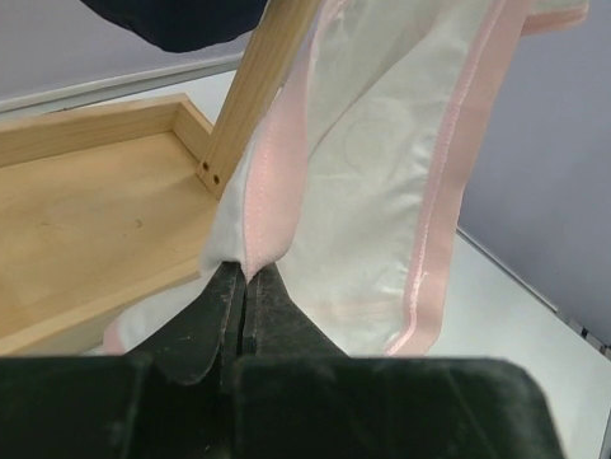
The depth of the spot at pixel (74,407) is 3.1 cm.
The spot at pixel (103,268) has a depth from the camera of 45.3 cm.
The camera sees the spot at pixel (3,274) at a depth of 40.8 cm.
The distance between the lens and the spot at pixel (263,307) is 10.0 cm.
